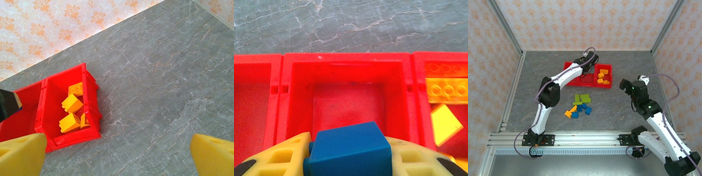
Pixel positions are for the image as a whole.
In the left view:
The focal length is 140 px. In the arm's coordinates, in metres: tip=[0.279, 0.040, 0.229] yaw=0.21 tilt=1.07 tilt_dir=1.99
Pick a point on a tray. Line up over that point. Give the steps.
Tray: at (91, 110)
Where the gripper would land: (160, 166)
Offset right in the picture ≈ -0.115 m
Offset up in the picture ≈ 0.101 m
Picture right, in the arm's axes = (cos(yaw), sin(yaw)) = (cos(0.21), sin(0.21)) = (0.978, 0.208)
Picture up, in the arm's axes = (-sin(yaw), cos(yaw)) = (-0.208, 0.978)
Move = offset right * picture right + offset up * picture up = -0.115 * (0.978, 0.208) + 0.101 * (-0.208, 0.978) = (-0.133, 0.075) m
Target = tip + move = (0.279, 0.040) + (-0.133, 0.075) = (0.146, 0.115) m
Length of the move = sqrt((-0.133)^2 + 0.075^2) = 0.153 m
Lined up already (within 0.02 m)? 0.153 >= 0.02, so no
